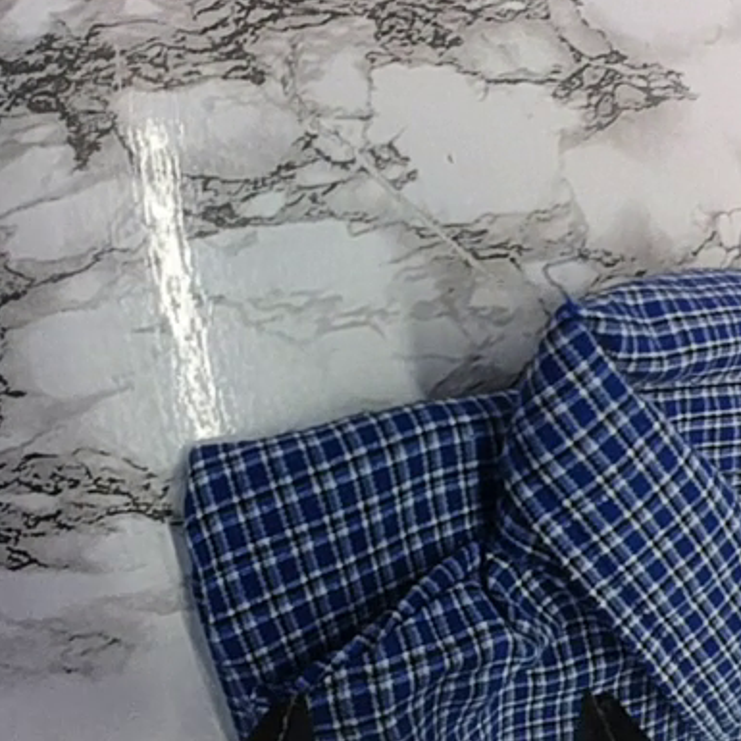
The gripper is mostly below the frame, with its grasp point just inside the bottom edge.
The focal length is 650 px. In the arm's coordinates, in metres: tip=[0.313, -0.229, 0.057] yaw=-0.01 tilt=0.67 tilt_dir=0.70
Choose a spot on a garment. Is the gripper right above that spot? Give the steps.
Garment: at (441, 570)
Where the gripper would land: (384, 678)
Gap right in the picture ≈ 0.016 m
Gap up in the picture ≈ 0.018 m
Picture right, in the arm's axes = (cos(yaw), sin(yaw)) = (cos(-0.01), sin(-0.01)) = (1.000, -0.010)
Picture up, in the arm's axes = (-sin(yaw), cos(yaw)) = (0.010, 1.000)
Move = gap right · picture right + gap up · picture up = 0.016 · (1.000, -0.010) + 0.018 · (0.010, 1.000) = (0.016, 0.018) m
New position = tip + move = (0.313, -0.229) + (0.016, 0.018) = (0.329, -0.211) m
Distance to move = √(0.016² + 0.018²) = 0.024 m
Lined up (within 0.02 m)? 0.024 ≥ 0.02, so no
